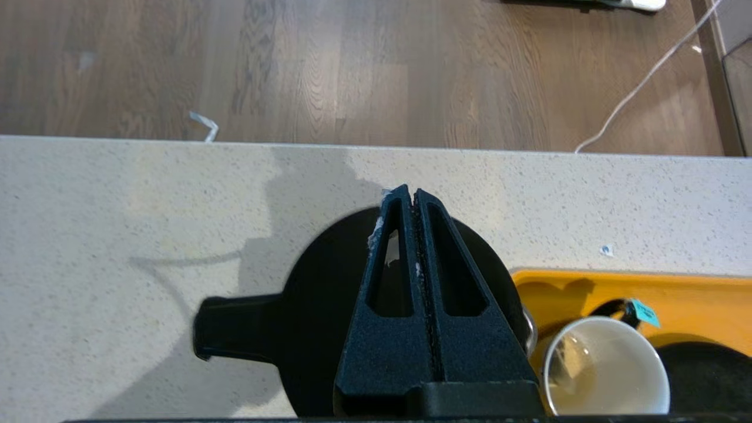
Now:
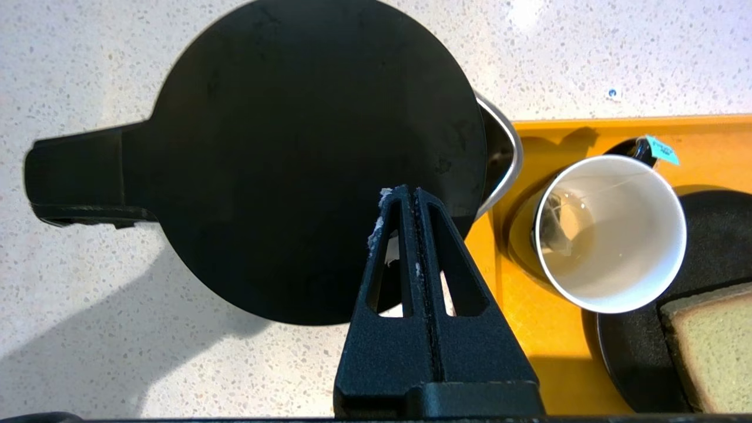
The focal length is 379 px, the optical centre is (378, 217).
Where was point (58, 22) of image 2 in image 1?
[172, 162]
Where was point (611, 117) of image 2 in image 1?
[605, 269]
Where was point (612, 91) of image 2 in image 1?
[605, 248]
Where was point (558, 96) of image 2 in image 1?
[561, 248]
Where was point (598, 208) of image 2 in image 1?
[597, 351]
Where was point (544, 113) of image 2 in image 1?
[550, 262]
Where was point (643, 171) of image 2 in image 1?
[629, 331]
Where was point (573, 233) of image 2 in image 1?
[575, 371]
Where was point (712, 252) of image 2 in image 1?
[702, 398]
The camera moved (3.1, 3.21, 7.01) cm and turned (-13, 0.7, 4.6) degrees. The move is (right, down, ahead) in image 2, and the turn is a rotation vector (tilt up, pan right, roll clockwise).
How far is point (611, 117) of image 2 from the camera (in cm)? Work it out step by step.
Same point in image 1: (605, 269)
Lens distortion: small
With the camera's turn undone = (605, 269) rotated by (13, -0.7, -4.6) degrees = (599, 165)
Disparity in y = 165 - 117 = 48 px
Pixels from centre = 165 - 217 = -52 px
Depth = (focal length · move down - pixels from centre · move ahead) / disparity = (379 · 3.21 - (-52) · 7.01) / 48 = (1216.59 - (-364.52)) / 48 = 1581.11 / 48 = 32.9 cm
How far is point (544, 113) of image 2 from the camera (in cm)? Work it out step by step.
Same point in image 1: (550, 262)
Lens distortion: small
With the camera's turn undone = (550, 262) rotated by (13, -0.7, -4.6) degrees = (545, 162)
Disparity in y = 162 - 113 = 49 px
Pixels from centre = 162 - 217 = -55 px
Depth = (focal length · move down - pixels from centre · move ahead) / disparity = (379 · 3.21 - (-55) · 7.01) / 49 = (1216.59 - (-385.55)) / 49 = 1602.14 / 49 = 32.7 cm
